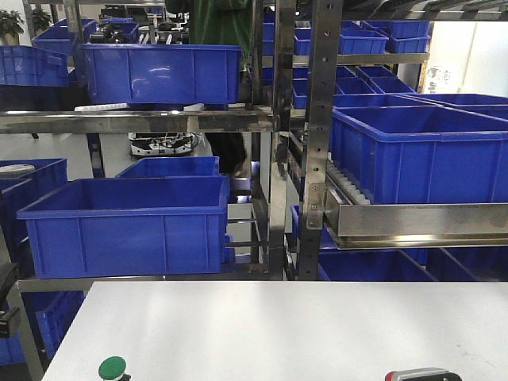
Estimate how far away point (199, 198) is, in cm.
123.6
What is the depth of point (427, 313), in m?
0.774
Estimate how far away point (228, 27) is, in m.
2.401
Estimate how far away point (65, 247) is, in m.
0.938
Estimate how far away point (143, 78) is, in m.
1.181
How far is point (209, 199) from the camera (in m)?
1.239
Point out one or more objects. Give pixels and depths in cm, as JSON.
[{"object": "blue bin top shelf", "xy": [116, 73], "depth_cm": 118.8}]
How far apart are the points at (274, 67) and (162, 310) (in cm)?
53.9
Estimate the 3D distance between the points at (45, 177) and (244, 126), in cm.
96.4
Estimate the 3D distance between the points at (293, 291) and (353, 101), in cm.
109.8
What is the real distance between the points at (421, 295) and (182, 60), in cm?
90.6
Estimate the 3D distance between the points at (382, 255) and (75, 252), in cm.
105.1
